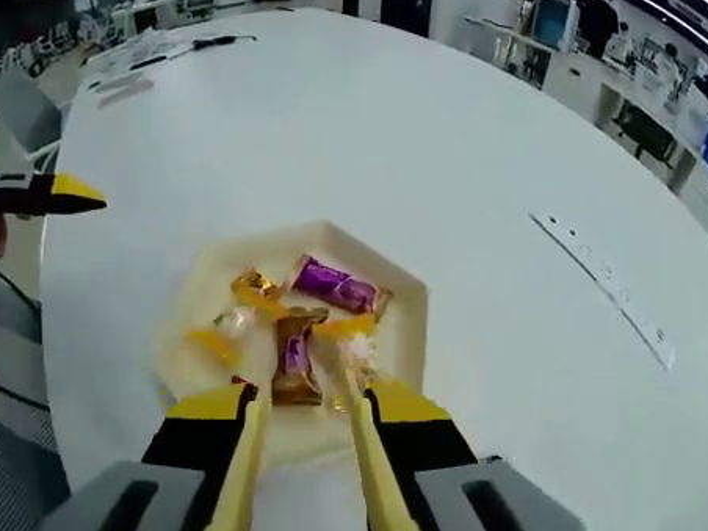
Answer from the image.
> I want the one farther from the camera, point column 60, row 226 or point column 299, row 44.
point column 299, row 44
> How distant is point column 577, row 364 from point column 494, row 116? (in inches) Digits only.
20.3
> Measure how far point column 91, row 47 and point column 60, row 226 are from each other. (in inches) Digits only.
258.8
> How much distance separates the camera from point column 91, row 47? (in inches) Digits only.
139.4
